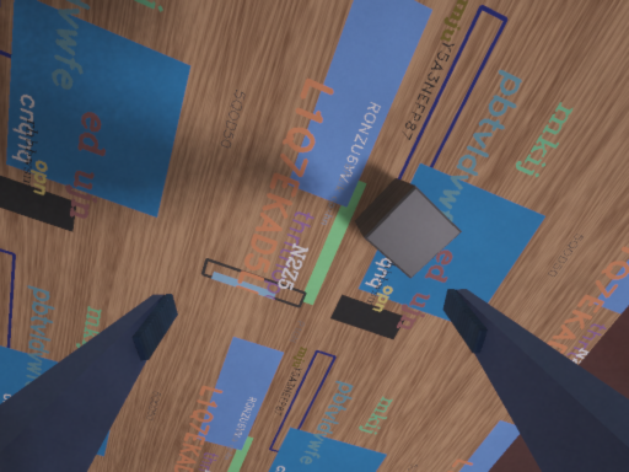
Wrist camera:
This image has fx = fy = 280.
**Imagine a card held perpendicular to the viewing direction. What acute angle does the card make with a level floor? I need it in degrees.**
18 deg

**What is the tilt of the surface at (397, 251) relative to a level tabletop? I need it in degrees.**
0 deg

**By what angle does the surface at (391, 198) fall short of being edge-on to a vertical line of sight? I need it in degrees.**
0 deg

